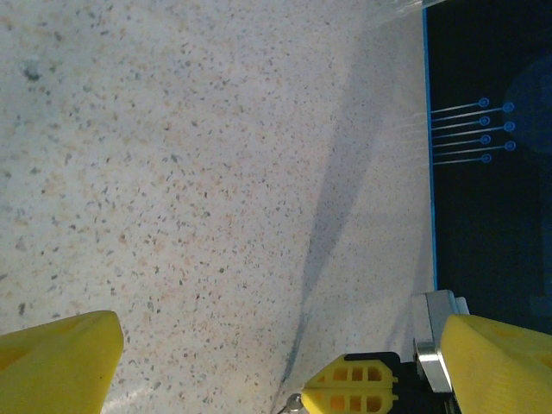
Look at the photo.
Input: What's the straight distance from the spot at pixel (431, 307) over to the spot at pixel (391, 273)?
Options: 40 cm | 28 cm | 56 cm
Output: 28 cm
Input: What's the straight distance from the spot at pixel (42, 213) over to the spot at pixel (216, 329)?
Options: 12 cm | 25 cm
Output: 12 cm
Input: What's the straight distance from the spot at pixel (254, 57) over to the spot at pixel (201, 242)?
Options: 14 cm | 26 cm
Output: 14 cm
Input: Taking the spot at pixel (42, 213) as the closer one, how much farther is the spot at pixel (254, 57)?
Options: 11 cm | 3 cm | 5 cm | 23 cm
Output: 11 cm
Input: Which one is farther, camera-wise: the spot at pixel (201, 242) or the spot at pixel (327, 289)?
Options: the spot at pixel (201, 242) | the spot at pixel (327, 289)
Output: the spot at pixel (327, 289)
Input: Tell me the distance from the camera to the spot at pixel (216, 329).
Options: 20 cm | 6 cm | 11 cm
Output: 20 cm
